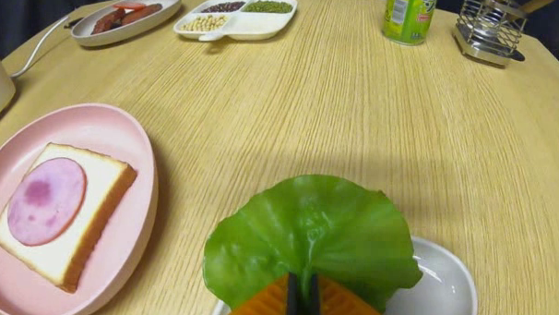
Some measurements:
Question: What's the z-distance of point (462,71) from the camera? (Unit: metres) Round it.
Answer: 0.29

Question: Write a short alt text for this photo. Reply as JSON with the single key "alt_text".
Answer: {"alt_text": "A gripper's view of a table with food items, including a green leaf in front of the gripper and a pink plate of bread on the left."}

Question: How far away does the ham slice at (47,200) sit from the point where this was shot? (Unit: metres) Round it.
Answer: 0.17

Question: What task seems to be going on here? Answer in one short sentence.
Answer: The gripper seems to be moving a lettuce leaf to help make a sandwich.

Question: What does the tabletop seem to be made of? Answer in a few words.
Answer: Light wood or wood-look laminate

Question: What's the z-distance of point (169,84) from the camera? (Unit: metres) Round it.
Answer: 0.29

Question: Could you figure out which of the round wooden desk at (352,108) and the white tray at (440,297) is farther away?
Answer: round wooden desk

